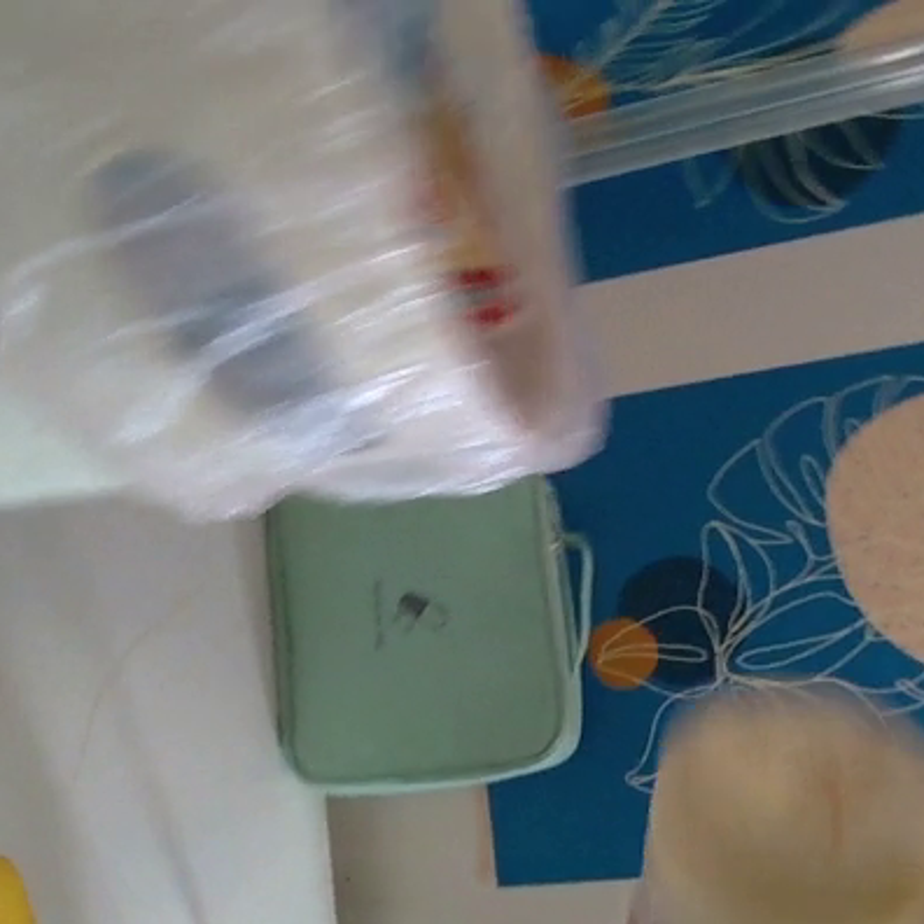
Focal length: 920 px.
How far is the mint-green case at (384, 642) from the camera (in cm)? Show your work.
Physical size ≈ 24.1 cm
Opposite edges: (276, 651), (585, 626)
Size in pixels = √((585 - 276)² + (651 - 626)²) = 310 px
Distance from the camera = focal length · physical size / size in pixels = 920 · 24.1 / 310 = 71.5 cm
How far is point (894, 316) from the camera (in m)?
0.772
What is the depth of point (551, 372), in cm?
29.1
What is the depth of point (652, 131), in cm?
81.8
